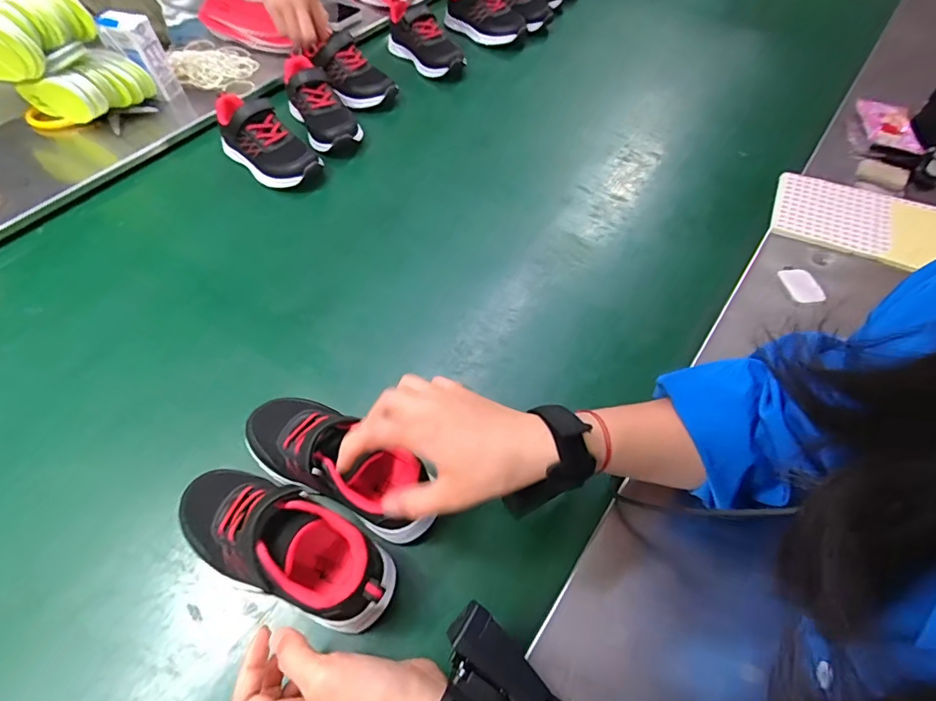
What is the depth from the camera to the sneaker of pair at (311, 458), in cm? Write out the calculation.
Edge pixels: (249, 416), (434, 521)
Physical size across the line of sight ≈ 18.1 cm
Apparent size = sqrt((434 - 249)^2 + (521 - 416)^2) = 213 px
Focal length ≈ 480 px
Depth = focal length * physical size / apparent size = 480 * 18.1 / 213 = 40.8 cm
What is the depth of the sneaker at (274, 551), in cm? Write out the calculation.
Edge pixels: (180, 497), (394, 594)
Physical size across the line of sight ≈ 18.2 cm
Apparent size = sqrt((394 - 180)^2 + (594 - 497)^2) = 235 px
Depth = focal length * physical size / apparent size = 480 * 18.2 / 235 = 37.2 cm
